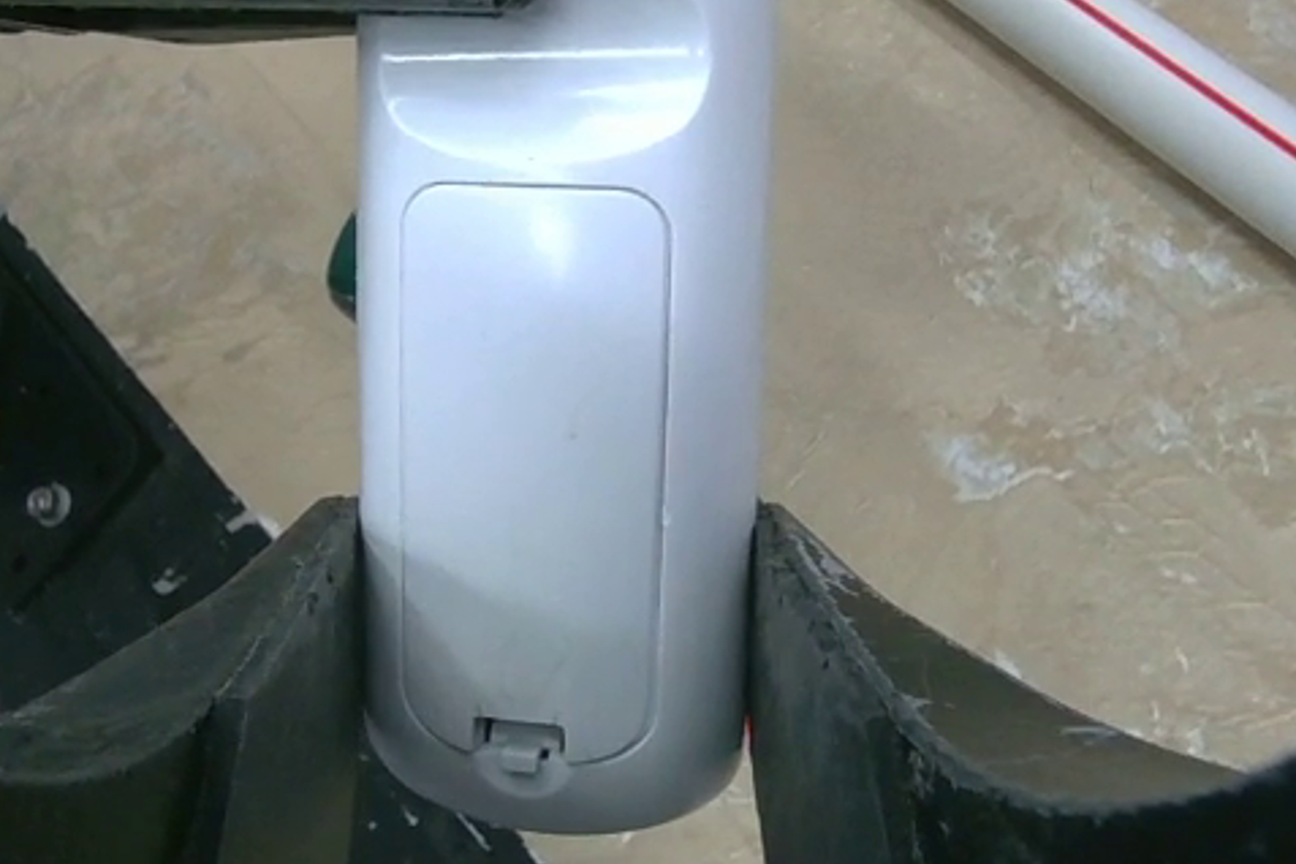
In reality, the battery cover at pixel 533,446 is 2.6 cm wide.
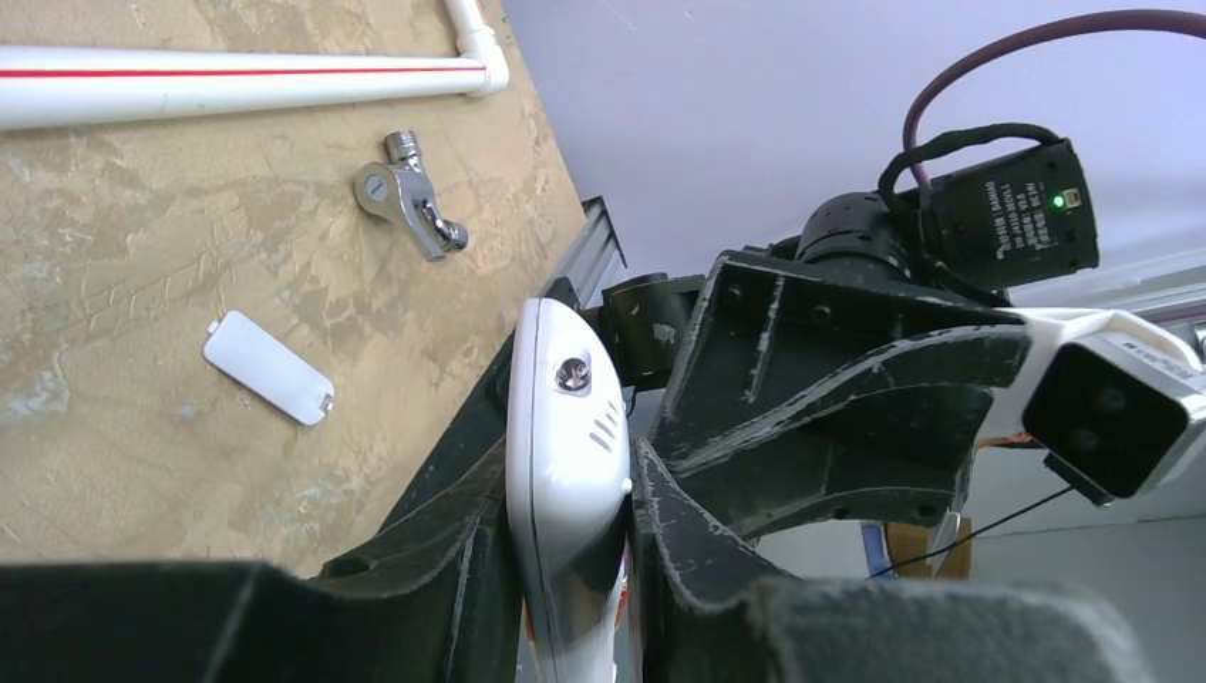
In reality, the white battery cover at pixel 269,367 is 2.5 cm wide.
